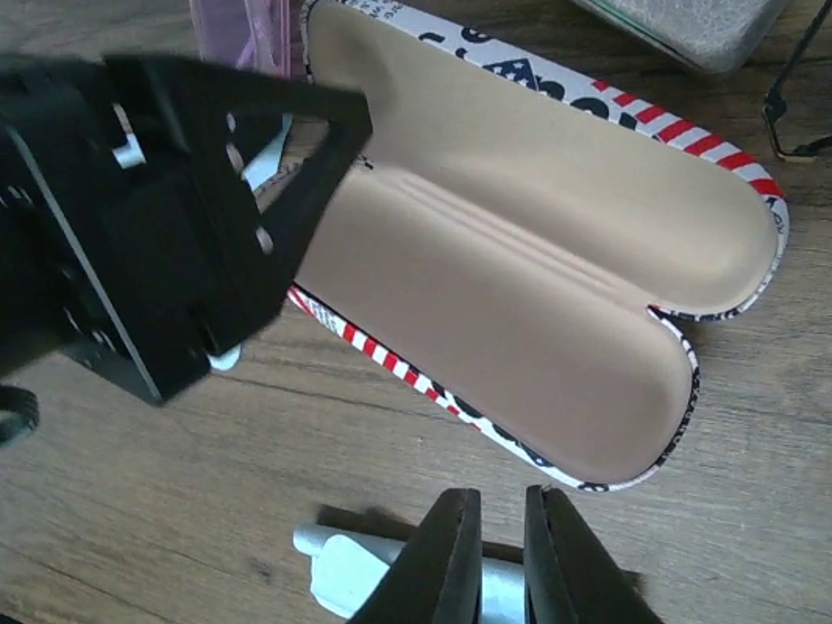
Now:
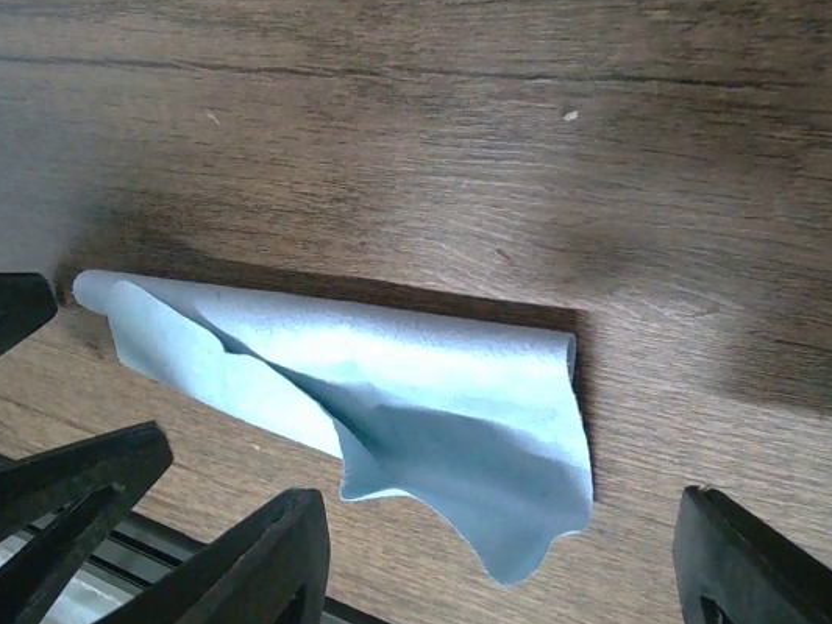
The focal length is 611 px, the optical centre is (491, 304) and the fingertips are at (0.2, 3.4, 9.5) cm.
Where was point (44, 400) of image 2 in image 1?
[193, 615]
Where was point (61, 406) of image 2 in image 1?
[209, 621]
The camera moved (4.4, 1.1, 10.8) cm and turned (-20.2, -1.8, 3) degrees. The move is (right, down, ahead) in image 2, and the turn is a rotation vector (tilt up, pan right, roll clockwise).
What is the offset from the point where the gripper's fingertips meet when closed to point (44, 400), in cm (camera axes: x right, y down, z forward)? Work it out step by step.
Match in image 1: (193, 615)
Lens distortion: small
With the camera's turn undone = (193, 615) rotated by (20.2, 1.8, -3) degrees = (256, 387)
Shift in x = 256 - 44 = 212 px
Pixels from centre = 256 - 491 = -235 px
Depth = (focal length · move right - pixels from centre · move ahead) / shift = (611 · 4.4 - (-235) · 10.8) / 212 = (2688.4 - (-2538)) / 212 = 5226.4 / 212 = 24.7 cm
Right of the camera ≈ -18.3 cm
Down from the camera ≈ 3.9 cm
Offset = (right, down, depth) - fingertips = (-18.3, 3.9, 24.7) - (0.2, 3.4, 9.5) = (-18.5, 0.5, 15.2) cm
Would closing now pinch that exact spot? no
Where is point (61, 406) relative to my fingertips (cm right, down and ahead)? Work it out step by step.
Match in image 1: (209, 621)
Lens distortion: small
With the camera's turn undone = (209, 621) rotated by (20.2, 1.8, -3) degrees = (270, 391)
Shift in x = 270 - 61 = 209 px
Pixels from centre = 270 - 491 = -221 px
Depth = (focal length · move right - pixels from centre · move ahead) / shift = (611 · 4.4 - (-221) · 10.8) / 209 = (2688.4 - (-2386.8)) / 209 = 5075.2 / 209 = 24.3 cm
Right of the camera ≈ -17.3 cm
Down from the camera ≈ 4.1 cm
Offset = (right, down, depth) - fingertips = (-17.3, 4.1, 24.3) - (0.2, 3.4, 9.5) = (-17.5, 0.7, 14.8) cm
Would closing now pinch that exact spot? no
